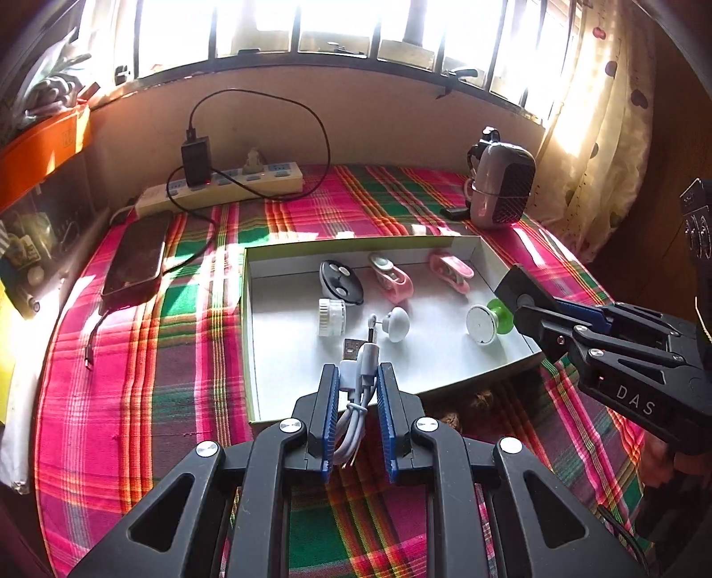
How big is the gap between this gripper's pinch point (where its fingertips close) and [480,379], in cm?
8.8

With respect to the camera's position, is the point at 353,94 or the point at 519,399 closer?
the point at 519,399

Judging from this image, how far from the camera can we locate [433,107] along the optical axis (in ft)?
1.417

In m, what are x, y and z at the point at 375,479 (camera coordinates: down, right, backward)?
(0.106, 0.012, -0.139)

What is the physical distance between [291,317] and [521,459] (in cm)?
18.6

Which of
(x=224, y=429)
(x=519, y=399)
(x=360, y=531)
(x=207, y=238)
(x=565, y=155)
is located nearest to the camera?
(x=360, y=531)

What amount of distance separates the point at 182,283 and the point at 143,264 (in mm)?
56

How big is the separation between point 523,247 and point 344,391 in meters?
0.373

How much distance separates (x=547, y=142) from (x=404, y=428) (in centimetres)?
85.9

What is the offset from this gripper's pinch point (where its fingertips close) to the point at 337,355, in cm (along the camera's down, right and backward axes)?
(0.4, -1.3, -6.4)

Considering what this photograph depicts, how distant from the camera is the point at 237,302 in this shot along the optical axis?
0.219 meters

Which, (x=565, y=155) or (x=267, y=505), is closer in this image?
(x=267, y=505)

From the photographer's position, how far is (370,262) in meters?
0.241

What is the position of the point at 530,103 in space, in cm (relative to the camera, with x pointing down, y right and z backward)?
(-52.6, 46.2, -46.9)

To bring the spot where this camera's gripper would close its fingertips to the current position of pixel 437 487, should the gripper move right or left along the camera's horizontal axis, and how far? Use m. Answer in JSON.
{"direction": "right", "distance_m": 0.020}

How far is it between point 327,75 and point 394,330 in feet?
1.433

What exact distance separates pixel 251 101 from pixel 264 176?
0.156m

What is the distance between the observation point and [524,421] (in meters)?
0.170

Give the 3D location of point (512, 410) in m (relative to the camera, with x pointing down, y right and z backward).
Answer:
(0.085, 0.122, -0.177)

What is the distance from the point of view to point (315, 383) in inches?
7.00

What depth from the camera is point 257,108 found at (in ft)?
1.159

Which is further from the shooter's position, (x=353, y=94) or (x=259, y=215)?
(x=353, y=94)

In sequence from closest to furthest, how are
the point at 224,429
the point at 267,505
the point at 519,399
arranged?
the point at 267,505 → the point at 224,429 → the point at 519,399

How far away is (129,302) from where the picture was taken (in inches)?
7.77

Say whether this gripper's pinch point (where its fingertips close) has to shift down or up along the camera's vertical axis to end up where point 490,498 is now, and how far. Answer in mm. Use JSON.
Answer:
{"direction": "down", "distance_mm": 22}

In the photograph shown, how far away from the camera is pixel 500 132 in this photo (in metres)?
0.506

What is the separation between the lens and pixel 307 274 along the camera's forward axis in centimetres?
24.8
